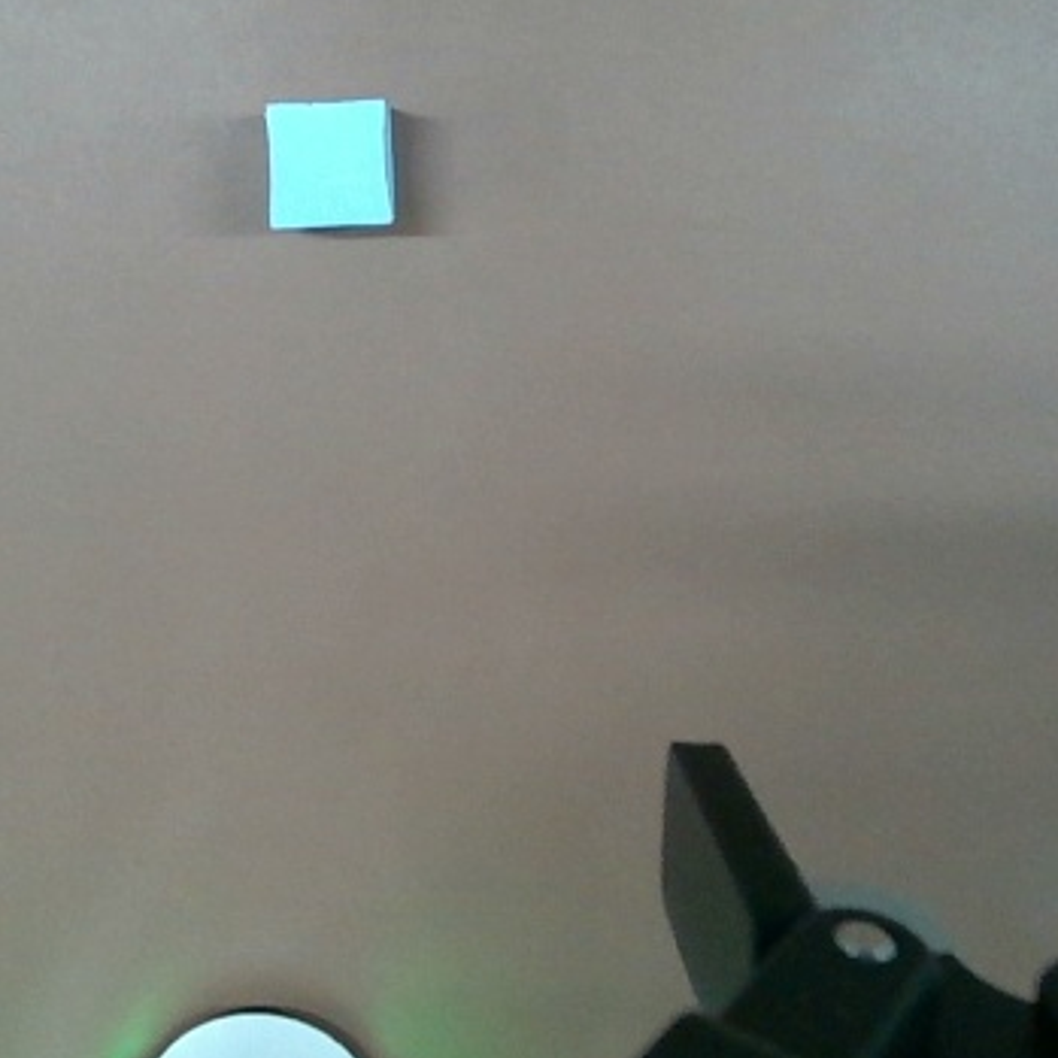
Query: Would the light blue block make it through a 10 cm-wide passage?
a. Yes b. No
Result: a
